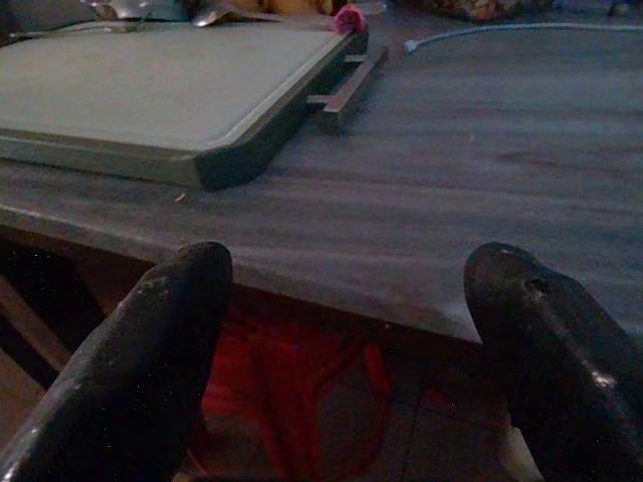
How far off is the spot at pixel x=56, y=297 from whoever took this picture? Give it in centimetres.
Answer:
~41.4 cm
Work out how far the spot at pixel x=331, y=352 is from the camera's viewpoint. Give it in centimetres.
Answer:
~45.9 cm
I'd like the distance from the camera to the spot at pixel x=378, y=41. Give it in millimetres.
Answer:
~402 mm
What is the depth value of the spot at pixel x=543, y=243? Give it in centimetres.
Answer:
~16.0 cm
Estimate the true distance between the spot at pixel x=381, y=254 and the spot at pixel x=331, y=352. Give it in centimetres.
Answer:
~32.0 cm
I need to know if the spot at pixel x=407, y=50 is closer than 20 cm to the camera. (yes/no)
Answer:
no
